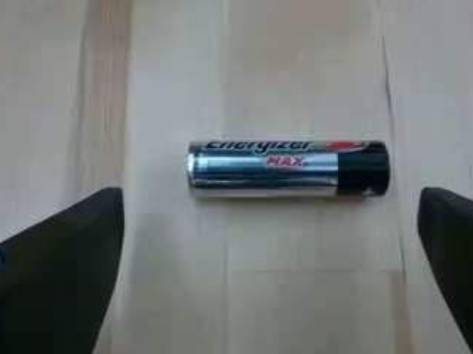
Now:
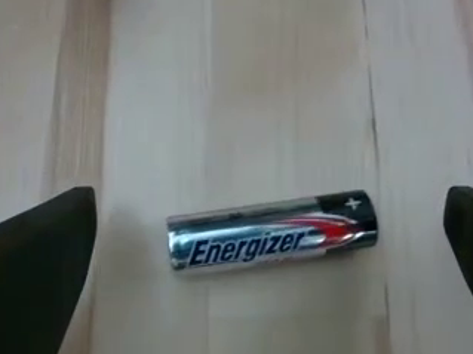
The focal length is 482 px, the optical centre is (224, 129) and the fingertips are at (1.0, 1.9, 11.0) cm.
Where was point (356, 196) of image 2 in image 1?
[371, 145]
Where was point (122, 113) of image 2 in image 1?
[143, 78]
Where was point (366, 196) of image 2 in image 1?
[381, 146]
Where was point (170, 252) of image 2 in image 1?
[189, 171]
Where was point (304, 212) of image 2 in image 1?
[319, 153]
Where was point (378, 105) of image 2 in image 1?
[392, 71]
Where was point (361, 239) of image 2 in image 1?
[373, 187]
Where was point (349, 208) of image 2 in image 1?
[363, 155]
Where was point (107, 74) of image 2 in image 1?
[129, 46]
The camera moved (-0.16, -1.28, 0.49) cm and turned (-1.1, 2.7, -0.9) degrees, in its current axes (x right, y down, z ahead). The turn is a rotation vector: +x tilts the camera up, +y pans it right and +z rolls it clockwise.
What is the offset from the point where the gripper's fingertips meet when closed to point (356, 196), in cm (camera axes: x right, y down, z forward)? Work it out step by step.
Same point in image 1: (371, 145)
Lens distortion: small
Without the rotation = (371, 145) rotated by (1.1, -2.7, 0.9) degrees = (346, 138)
Shift in y = 138 - 196 = -58 px
Pixels from centre = 138 - 129 = 9 px
Depth = (focal length * move down - pixels from centre * move ahead) / shift = (482 * (-1.28) - 9 * 0.49) / (-58) = (-616.96 - 4.41) / (-58) = -621.37 / (-58) = 10.7 cm
Right of the camera = (x - centre x) * depth / focal length = (356 - 224) * 10.7 / 482 = 2.9 cm
Down from the camera = (y - centre y) * depth / focal length = (196 - 129) * 10.7 / 482 = 1.5 cm
Offset = (right, down, depth) - fingertips = (2.9, 1.5, 10.7) - (1.0, 1.9, 11.0) = (1.9, -0.4, -0.3) cm
Between the fingers? yes
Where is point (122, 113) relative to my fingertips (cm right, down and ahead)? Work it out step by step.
Same point in image 1: (143, 78)
Lens distortion: small
Without the rotation = (143, 78) rotated by (1.1, -2.7, 0.9) degrees = (120, 67)
Shift in y = 67 - 113 = -46 px
Pixels from centre = 67 - 129 = -62 px
Depth = (focal length * move down - pixels from centre * move ahead) / shift = (482 * (-1.28) - (-62) * 0.49) / (-46) = (-616.96 - (-30.38)) / (-46) = -586.58 / (-46) = 12.8 cm
Right of the camera = (x - centre x) * depth / focal length = (122 - 224) * 12.8 / 482 = -2.7 cm
Down from the camera = (y - centre y) * depth / focal length = (113 - 129) * 12.8 / 482 = -0.4 cm
Offset = (right, down, depth) - fingertips = (-2.7, -0.4, 12.8) - (1.0, 1.9, 11.0) = (-3.7, -2.3, 1.8) cm
Between the fingers? no
